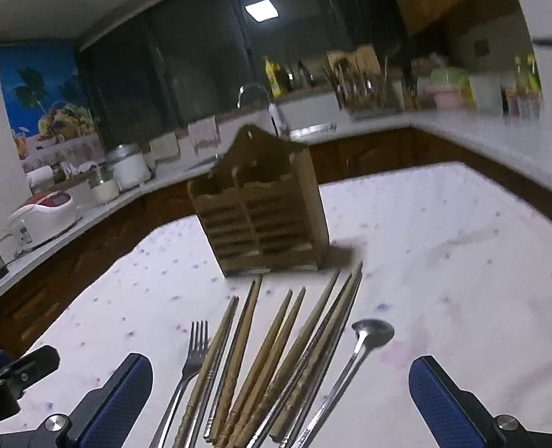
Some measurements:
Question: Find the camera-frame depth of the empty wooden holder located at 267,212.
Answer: 14.2 in

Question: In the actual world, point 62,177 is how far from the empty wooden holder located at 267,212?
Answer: 76.0 in

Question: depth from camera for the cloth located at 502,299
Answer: 8.5 in

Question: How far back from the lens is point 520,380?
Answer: 5.6 in

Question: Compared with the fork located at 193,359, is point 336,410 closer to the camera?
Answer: yes

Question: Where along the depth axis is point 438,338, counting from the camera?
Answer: 8.2 in

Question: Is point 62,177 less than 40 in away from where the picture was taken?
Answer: no

